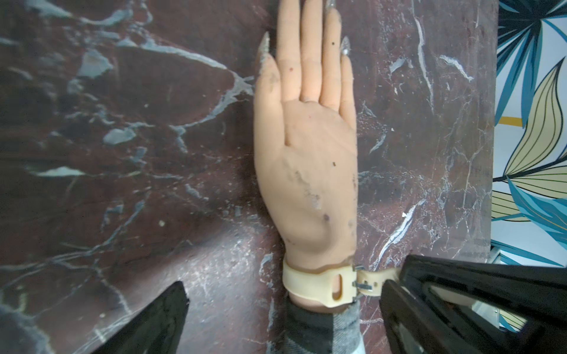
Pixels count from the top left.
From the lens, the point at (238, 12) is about 5.0 inches away.
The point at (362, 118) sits 7.7 inches from the camera.
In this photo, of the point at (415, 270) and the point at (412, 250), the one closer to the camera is the point at (415, 270).
